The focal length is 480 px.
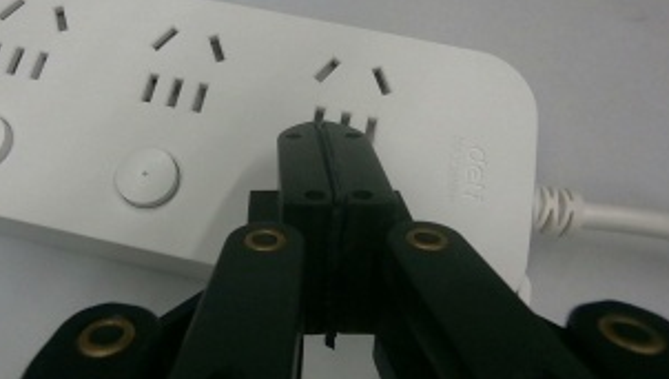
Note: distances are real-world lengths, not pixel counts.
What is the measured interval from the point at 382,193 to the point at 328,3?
0.337 feet

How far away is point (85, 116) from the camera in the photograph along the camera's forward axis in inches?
4.36

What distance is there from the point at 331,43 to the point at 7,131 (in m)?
0.082

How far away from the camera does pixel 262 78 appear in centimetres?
11.8

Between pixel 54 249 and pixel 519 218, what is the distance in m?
0.123

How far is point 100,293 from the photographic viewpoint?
128 mm

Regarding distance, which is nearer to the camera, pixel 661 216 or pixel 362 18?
pixel 661 216

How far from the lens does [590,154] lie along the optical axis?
0.509ft

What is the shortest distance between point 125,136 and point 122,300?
48mm

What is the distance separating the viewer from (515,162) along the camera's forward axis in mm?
117

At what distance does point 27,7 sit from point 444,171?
114 mm

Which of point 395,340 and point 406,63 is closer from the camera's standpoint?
point 395,340

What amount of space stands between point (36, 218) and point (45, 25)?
0.051 m

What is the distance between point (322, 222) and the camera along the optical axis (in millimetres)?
81

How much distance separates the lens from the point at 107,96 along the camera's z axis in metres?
0.113

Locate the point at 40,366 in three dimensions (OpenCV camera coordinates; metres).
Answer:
(-0.034, 0.020, 0.052)

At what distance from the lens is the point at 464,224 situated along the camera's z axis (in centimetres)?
11.2

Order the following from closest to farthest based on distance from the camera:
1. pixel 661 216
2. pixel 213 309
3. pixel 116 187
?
1. pixel 213 309
2. pixel 116 187
3. pixel 661 216

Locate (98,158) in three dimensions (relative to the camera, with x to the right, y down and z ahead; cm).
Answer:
(-5.6, -0.7, 10.8)

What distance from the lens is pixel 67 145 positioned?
0.108 meters

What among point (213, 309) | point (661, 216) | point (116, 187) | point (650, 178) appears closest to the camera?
point (213, 309)

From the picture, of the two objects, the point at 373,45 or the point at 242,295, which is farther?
the point at 373,45

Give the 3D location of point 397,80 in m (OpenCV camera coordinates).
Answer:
(0.015, -0.027, 0.121)
